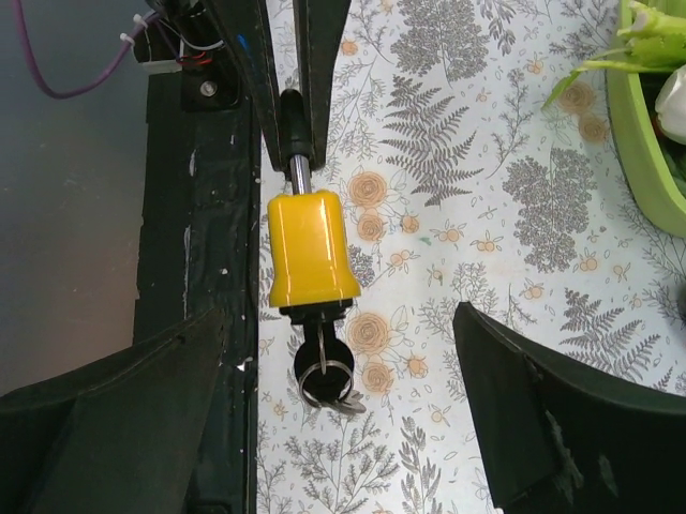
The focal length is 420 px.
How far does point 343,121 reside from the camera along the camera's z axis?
45.7 centimetres

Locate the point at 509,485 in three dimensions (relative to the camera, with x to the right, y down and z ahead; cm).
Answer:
(4.1, 5.5, 10.2)

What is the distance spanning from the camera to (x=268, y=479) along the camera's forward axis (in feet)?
1.267

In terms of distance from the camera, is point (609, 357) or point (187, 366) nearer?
point (187, 366)

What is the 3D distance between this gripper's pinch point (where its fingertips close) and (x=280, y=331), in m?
0.276

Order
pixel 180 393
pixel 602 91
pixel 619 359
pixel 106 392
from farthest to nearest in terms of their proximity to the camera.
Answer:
pixel 602 91 → pixel 619 359 → pixel 180 393 → pixel 106 392

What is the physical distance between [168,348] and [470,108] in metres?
0.427

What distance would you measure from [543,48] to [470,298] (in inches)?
11.29

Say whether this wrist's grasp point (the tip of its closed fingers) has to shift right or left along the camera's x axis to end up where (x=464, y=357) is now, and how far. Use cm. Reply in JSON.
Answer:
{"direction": "right", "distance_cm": 4.1}

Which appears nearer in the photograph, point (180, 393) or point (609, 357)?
point (180, 393)

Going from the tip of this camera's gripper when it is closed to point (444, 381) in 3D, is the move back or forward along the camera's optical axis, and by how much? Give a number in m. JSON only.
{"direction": "forward", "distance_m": 0.239}

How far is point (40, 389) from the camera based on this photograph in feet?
0.253

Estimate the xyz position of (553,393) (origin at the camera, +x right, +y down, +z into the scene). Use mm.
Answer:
(40, 25, 80)

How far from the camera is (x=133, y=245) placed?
451mm

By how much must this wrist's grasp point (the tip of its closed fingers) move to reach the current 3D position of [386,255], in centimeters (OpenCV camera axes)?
(4.4, -2.5, 27.1)

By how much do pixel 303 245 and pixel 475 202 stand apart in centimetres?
33.4

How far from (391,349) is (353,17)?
1.240ft

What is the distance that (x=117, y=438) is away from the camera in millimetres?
80

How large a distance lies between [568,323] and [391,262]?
0.569 feet

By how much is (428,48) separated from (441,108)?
7.7 centimetres

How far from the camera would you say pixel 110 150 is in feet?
1.576

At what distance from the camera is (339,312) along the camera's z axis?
12.6 centimetres

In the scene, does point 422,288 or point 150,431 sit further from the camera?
point 422,288

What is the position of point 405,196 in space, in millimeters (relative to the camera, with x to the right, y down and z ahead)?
(64, -67, 431)

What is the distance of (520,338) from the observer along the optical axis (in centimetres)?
11.2

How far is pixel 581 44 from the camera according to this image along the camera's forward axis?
44.8cm

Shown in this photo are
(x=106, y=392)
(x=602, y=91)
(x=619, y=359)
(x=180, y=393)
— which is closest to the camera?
(x=106, y=392)
